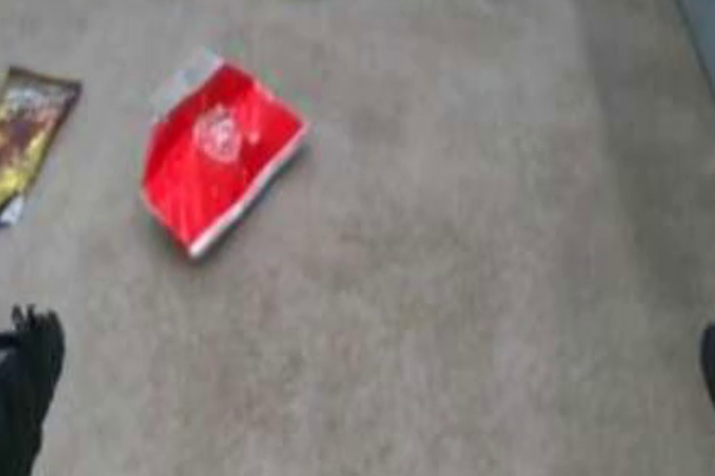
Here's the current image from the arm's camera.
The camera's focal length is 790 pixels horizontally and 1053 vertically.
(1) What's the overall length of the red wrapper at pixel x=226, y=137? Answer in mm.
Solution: The longest measurement of the red wrapper at pixel x=226, y=137 is around 142 millimeters.
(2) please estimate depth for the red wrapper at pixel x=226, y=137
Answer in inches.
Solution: Seen from the camera, the red wrapper at pixel x=226, y=137 lies at a depth of 25.3 inches.
